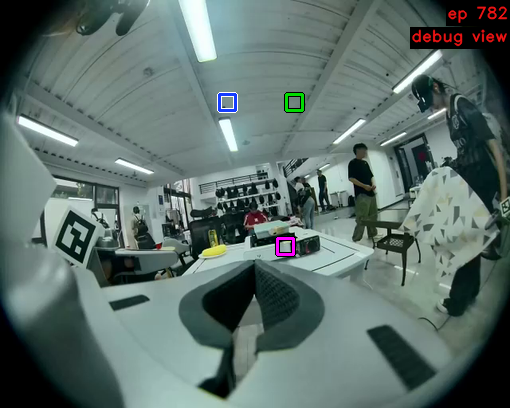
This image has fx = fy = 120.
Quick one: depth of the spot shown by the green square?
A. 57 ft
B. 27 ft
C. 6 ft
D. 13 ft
C
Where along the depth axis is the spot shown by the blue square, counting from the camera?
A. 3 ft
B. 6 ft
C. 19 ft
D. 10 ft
B
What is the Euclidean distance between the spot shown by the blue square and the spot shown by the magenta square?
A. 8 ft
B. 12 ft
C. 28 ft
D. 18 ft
A
